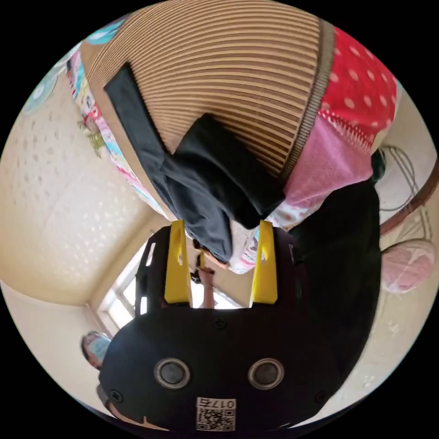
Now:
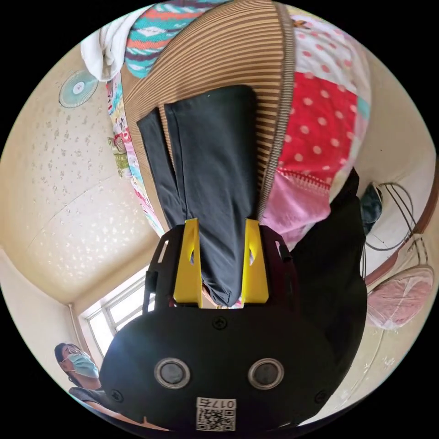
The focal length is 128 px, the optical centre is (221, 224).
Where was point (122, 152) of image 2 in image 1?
[95, 131]
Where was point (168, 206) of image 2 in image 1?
[155, 174]
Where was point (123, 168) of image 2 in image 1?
[99, 147]
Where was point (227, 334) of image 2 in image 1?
on the gripper
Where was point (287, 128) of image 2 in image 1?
moved
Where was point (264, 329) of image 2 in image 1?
on the gripper
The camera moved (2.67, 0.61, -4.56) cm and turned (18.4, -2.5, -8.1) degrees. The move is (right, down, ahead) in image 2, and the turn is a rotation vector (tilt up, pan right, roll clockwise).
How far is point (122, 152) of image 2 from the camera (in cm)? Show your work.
Same point in image 1: (95, 131)
Lens distortion: too large to triangulate
Depth by eye ≈ 73.6 cm
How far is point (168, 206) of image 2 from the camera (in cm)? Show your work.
Same point in image 1: (155, 174)
Lens distortion: too large to triangulate
Depth by eye ≈ 47.3 cm
